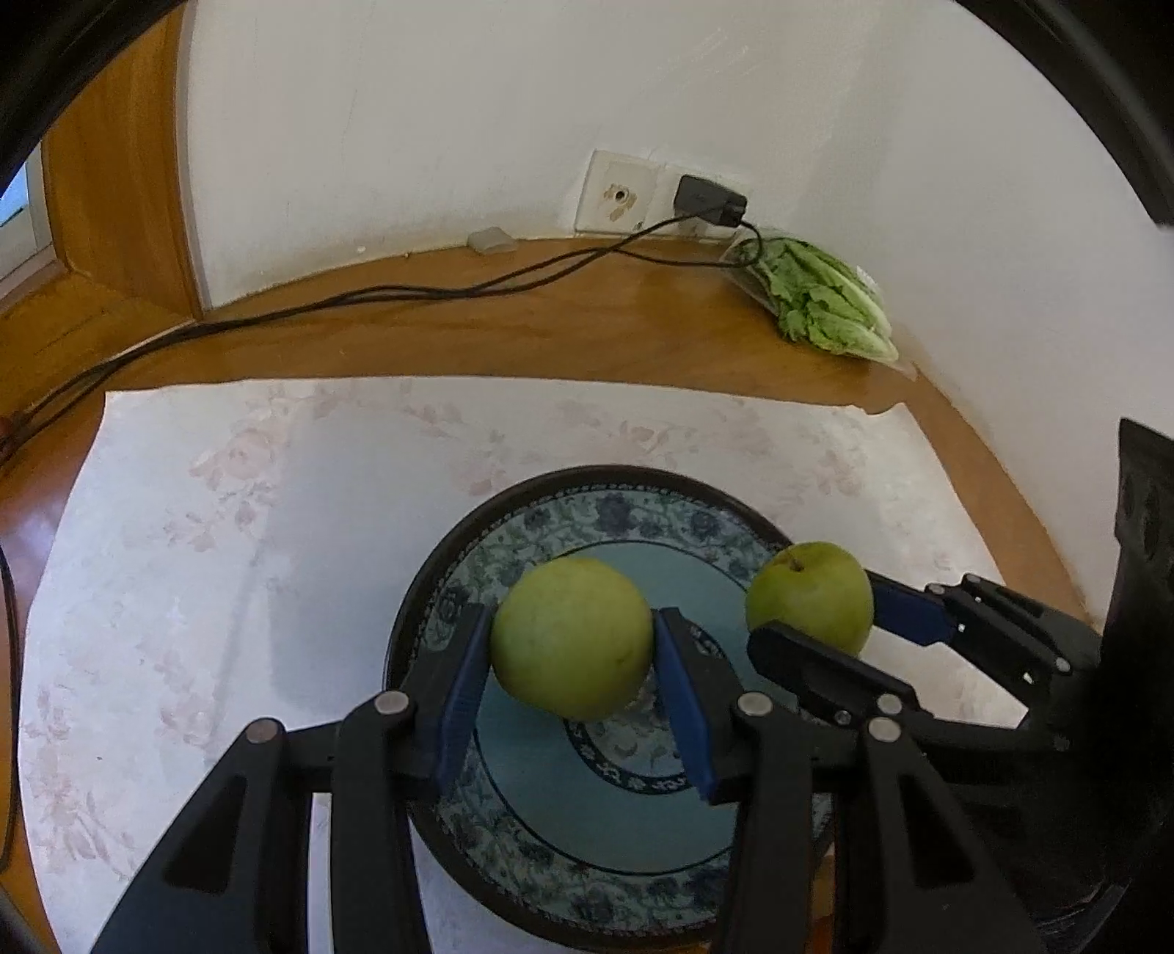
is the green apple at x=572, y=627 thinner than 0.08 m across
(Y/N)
Y.

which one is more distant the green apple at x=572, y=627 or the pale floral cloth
pale floral cloth

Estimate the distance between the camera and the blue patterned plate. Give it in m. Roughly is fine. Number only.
0.11

